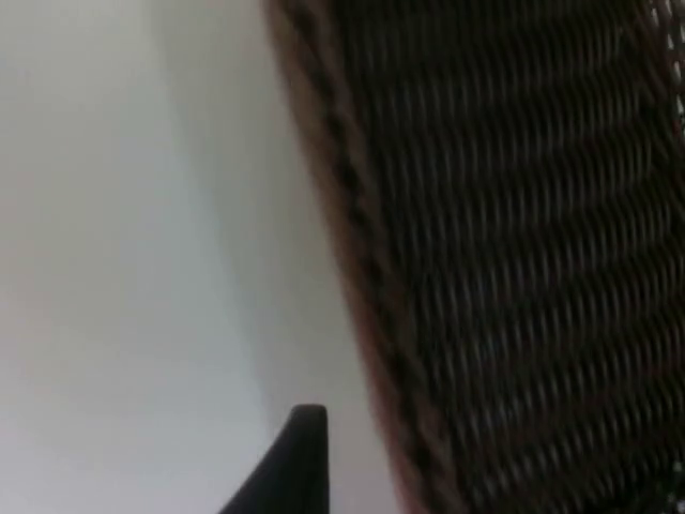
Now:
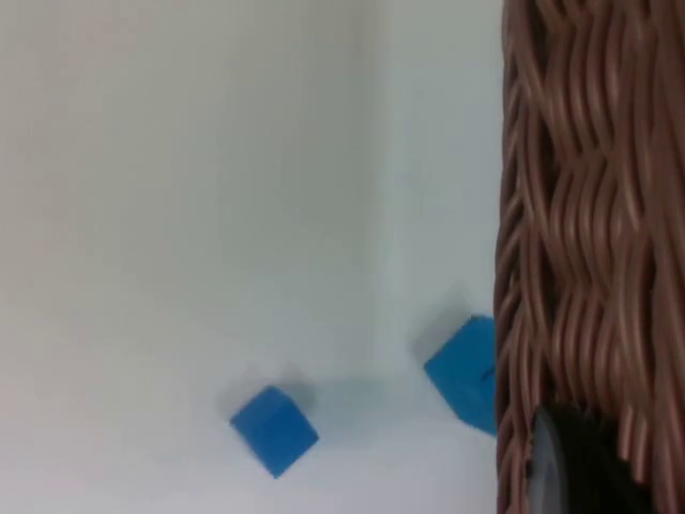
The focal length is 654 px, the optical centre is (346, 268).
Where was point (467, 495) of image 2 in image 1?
out of view
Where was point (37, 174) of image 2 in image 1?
out of view
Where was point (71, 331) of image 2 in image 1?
out of view
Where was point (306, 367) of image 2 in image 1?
out of view
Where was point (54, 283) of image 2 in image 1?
out of view
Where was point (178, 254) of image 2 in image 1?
out of view
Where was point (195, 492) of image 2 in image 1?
out of view
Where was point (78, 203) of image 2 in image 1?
out of view
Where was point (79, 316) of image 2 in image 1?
out of view
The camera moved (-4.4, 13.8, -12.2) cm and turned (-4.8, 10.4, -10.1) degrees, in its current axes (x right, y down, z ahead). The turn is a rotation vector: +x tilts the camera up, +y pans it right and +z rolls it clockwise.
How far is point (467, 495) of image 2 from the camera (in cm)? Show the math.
In image 1: out of view, so can't triangulate
Depth ≈ 41.6 cm
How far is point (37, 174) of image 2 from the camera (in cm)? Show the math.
In image 1: out of view, so can't triangulate
Depth ≈ 29.5 cm
